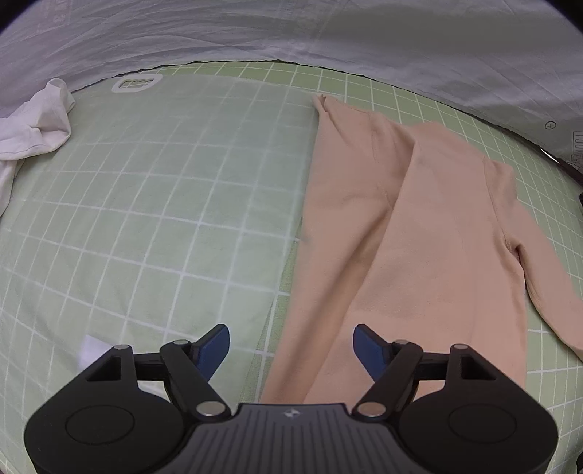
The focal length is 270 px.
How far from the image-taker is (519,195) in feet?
0.933

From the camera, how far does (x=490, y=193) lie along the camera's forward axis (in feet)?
0.885

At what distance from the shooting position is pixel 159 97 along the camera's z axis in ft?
0.964

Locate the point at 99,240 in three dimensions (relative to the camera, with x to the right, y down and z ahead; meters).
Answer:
(-0.181, -0.024, 0.211)

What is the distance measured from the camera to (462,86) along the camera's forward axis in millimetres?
311

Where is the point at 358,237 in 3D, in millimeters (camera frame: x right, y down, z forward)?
(52, -22, 203)

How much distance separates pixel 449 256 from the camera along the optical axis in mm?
196

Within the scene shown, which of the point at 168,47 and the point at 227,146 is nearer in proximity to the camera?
the point at 227,146

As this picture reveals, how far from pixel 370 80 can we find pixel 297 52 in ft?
0.416

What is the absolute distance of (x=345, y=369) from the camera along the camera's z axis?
17.0 centimetres

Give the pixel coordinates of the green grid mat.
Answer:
(280, 315)

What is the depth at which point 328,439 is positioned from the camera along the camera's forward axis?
50 mm

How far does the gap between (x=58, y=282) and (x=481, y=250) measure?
428mm

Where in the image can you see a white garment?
[32, 124]

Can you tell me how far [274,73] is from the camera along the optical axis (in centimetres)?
32.7

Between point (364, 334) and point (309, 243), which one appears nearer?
point (364, 334)

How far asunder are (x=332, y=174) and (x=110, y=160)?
0.819ft

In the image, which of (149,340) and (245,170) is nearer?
(149,340)

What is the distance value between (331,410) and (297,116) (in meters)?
0.310
